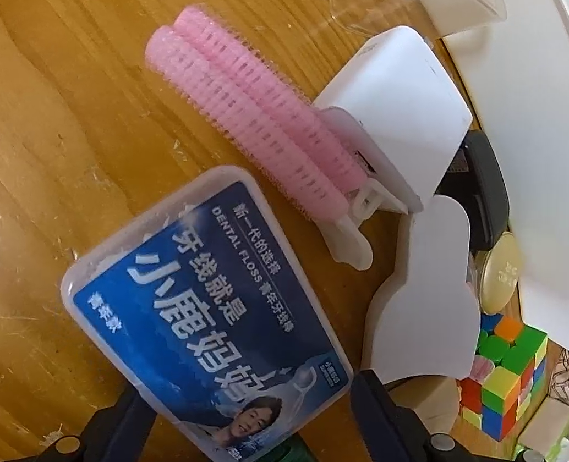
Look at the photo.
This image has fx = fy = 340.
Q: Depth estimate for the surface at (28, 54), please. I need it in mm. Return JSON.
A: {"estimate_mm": 79}
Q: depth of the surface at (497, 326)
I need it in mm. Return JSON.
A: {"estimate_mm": 179}
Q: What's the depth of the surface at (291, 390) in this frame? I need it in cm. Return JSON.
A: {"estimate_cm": 9.9}
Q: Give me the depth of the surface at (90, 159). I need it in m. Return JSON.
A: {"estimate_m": 0.095}
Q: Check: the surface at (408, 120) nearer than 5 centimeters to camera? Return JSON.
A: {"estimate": false}
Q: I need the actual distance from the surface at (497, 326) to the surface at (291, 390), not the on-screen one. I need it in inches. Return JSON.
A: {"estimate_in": 6.1}
